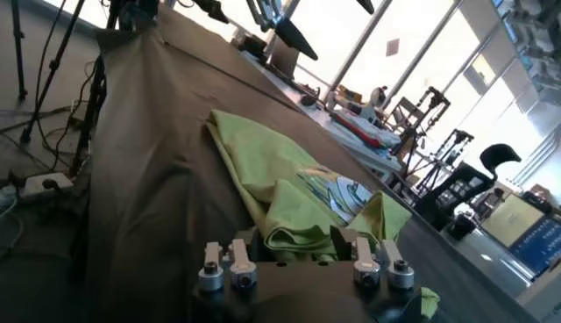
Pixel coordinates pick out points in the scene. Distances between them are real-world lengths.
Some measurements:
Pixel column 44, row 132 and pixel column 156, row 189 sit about 62.3 in from each other.
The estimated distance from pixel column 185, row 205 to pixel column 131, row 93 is 8.5 in.
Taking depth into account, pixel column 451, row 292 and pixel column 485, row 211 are 283.1 in apart.
